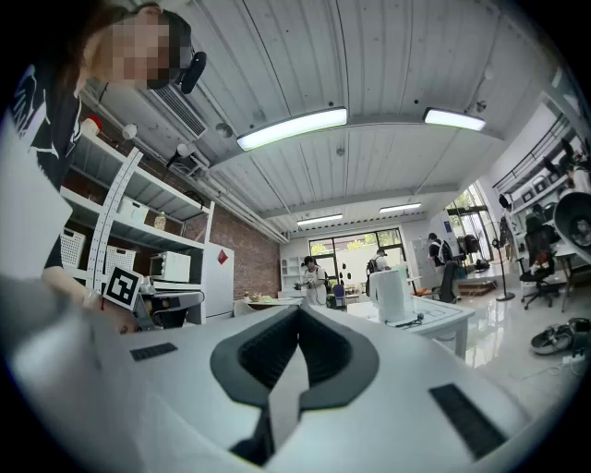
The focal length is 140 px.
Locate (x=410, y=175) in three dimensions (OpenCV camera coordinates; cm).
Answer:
(242.1, -130.8, 237.3)

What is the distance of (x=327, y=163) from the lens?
7.230ft

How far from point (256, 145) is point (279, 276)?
4.27 metres

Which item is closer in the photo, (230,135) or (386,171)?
(230,135)

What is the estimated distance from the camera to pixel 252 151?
5.557 ft

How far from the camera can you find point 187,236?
5.903 ft

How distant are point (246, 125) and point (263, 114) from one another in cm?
27.6

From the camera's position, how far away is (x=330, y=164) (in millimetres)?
2251

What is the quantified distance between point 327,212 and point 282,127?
9.807 ft

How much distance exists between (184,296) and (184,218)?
6.322ft

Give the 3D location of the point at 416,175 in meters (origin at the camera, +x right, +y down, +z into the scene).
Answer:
(2.603, -1.330, 2.352)

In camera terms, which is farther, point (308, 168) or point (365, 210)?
point (365, 210)

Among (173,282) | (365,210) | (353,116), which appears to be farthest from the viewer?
(365,210)

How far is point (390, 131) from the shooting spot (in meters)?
1.53

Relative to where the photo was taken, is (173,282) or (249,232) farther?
(249,232)

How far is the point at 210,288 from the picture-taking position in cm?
137.4

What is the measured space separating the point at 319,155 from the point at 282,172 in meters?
0.71

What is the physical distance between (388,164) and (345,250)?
3327mm

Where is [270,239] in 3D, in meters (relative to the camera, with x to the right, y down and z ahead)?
(-0.924, 0.128, 4.620)

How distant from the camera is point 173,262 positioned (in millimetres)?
1027

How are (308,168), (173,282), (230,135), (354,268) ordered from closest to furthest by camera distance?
(173,282) → (230,135) → (308,168) → (354,268)

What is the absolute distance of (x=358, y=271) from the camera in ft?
15.21

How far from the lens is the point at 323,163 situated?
2209mm
